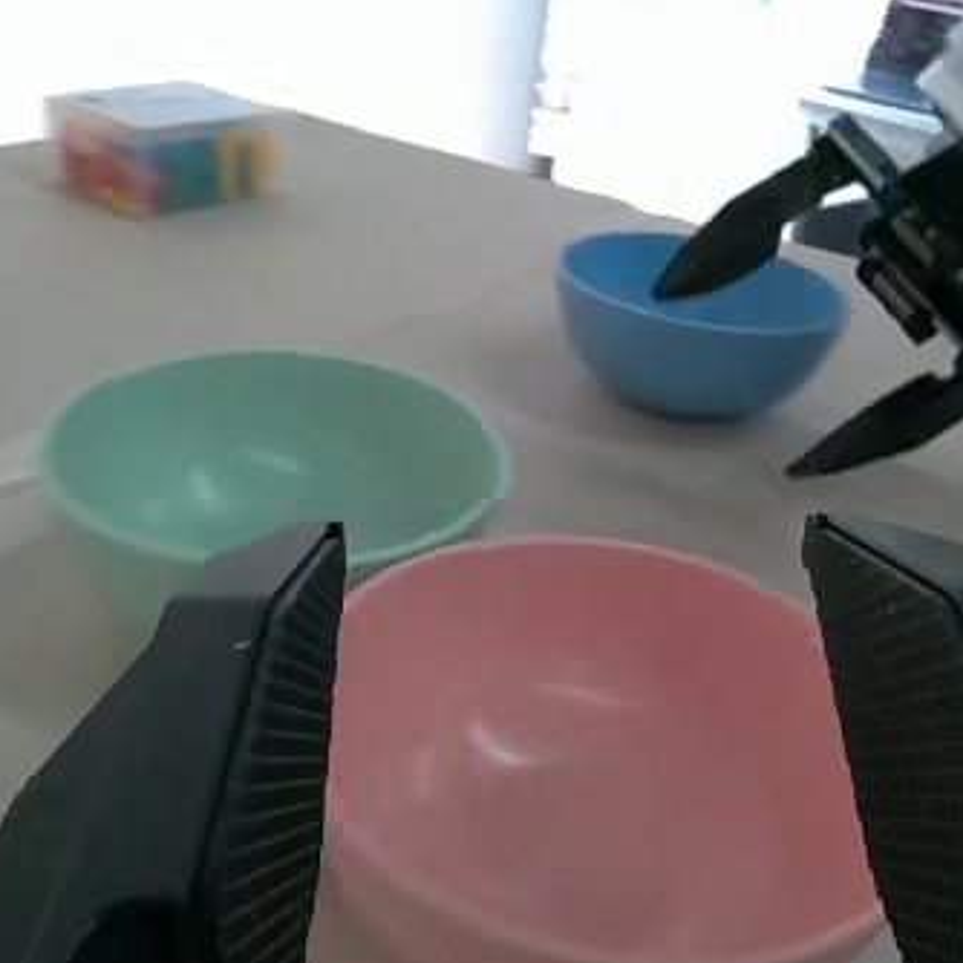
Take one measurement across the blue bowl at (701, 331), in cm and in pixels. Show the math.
Real span: about 11.5 cm
Opposite edges: (559, 299), (823, 359)
Apparent span = sqrt((823 - 559)^2 + (359 - 299)^2) = 271 px
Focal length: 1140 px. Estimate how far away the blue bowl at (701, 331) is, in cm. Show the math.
Distance from the camera = focal length * real span / apparent span = 1140 * 11.5 / 271 = 48.4 cm
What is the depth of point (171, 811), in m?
0.062
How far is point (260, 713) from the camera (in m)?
0.070
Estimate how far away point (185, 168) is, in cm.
70.9
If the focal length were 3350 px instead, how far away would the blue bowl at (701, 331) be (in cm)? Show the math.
Distance from the camera = focal length * real span / apparent span = 3350 * 11.5 / 271 = 142.2 cm
